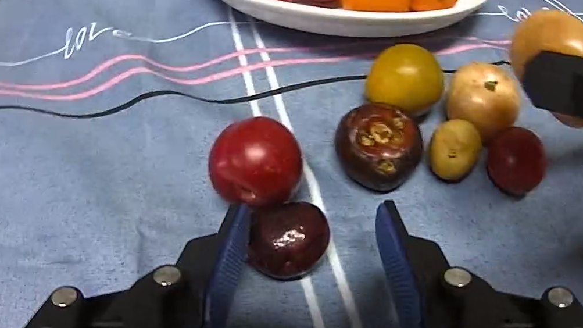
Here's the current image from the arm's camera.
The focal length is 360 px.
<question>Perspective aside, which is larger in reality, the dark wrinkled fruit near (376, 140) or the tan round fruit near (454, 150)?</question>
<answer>the dark wrinkled fruit</answer>
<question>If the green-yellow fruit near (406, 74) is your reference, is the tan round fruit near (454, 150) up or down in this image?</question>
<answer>down</answer>
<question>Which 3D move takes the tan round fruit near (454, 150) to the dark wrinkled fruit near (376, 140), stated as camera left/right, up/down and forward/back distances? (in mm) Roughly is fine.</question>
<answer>left 35 millimetres, then up 5 millimetres, then forward 5 millimetres</answer>
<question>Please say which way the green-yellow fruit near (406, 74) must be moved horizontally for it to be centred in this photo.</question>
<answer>left</answer>
